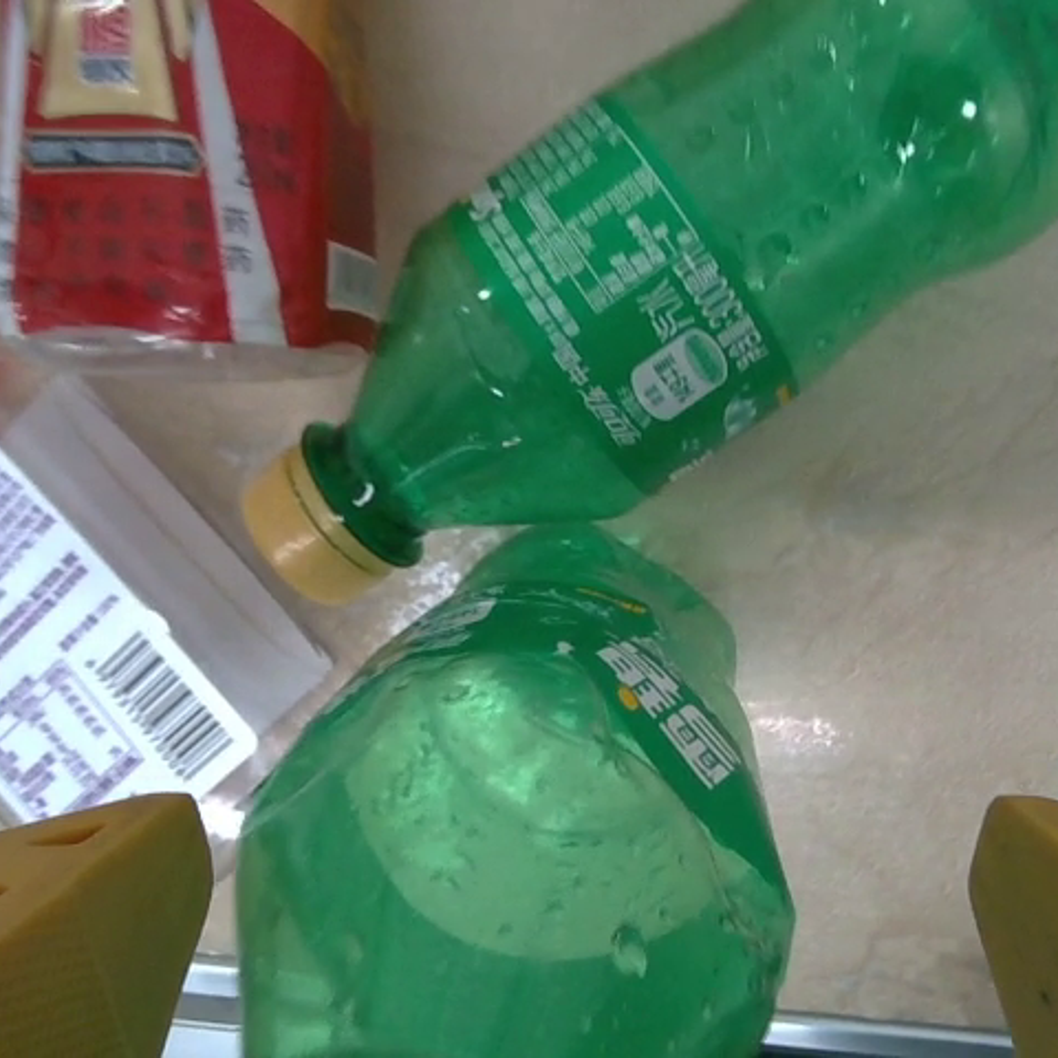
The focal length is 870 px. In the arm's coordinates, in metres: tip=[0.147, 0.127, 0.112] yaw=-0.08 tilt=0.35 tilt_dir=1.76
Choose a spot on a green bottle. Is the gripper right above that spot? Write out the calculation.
Green bottle: pixel (523, 860)
Where the gripper would land: (589, 836)
Offset right in the image ≈ -0.004 m
Offset up in the image ≈ 0.005 m (measured parallel to the ground, though from here the point appears below the landing spot)
Image right, in the arm's axes = (cos(yaw), sin(yaw)) = (cos(-0.08), sin(-0.08)) = (0.997, -0.080)
Image up, in the arm's axes = (-sin(yaw), cos(yaw)) = (0.080, 0.997)
Move = offset right × image right + offset up × image up = -0.004 × (0.997, -0.080) + 0.005 × (0.080, 0.997) = (-0.004, 0.005) m
Goal = tip + move = (0.147, 0.127) + (-0.004, 0.005) = (0.143, 0.132) m
Distance to move = √((-0.004)² + 0.005²) = 0.006 m
Lined up (within 0.02 m)? 0.006 < 0.02, so yes
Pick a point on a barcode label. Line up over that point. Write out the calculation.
Barcode label: pixel (38, 618)
Where the gripper would land: (589, 836)
Offset right in the image ≈ -0.112 m
Offset up in the image ≈ 0.007 m
Image right, in the arm's axes = (cos(yaw), sin(yaw)) = (cos(-0.08), sin(-0.08)) = (0.997, -0.080)
Image up, in the arm's axes = (-sin(yaw), cos(yaw)) = (0.080, 0.997)
Move = offset right × image right + offset up × image up = -0.112 × (0.997, -0.080) + 0.007 × (0.080, 0.997) = (-0.111, 0.016) m
Goal = tip + move = (0.147, 0.127) + (-0.111, 0.016) = (0.036, 0.143) m
Distance to move = √((-0.111)² + 0.016²) = 0.112 m
Lined up before moving (within 0.02 m)? 0.112 ≥ 0.02, so no
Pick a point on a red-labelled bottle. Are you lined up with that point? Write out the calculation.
Red-labelled bottle: pixel (170, 166)
Where the gripper would land: (589, 836)
Offset right in the image ≈ -0.068 m
Offset up in the image ≈ 0.083 m
Image right, in the arm's axes = (cos(yaw), sin(yaw)) = (cos(-0.08), sin(-0.08)) = (0.997, -0.080)
Image up, in the arm's axes = (-sin(yaw), cos(yaw)) = (0.080, 0.997)
Move = offset right × image right + offset up × image up = -0.068 × (0.997, -0.080) + 0.083 × (0.080, 0.997) = (-0.061, 0.088) m
Goal = tip + move = (0.147, 0.127) + (-0.061, 0.088) = (0.086, 0.215) m
Distance to move = √((-0.061)² + 0.088²) = 0.107 m
Lined up (within 0.02 m)? 0.107 ≥ 0.02, so no
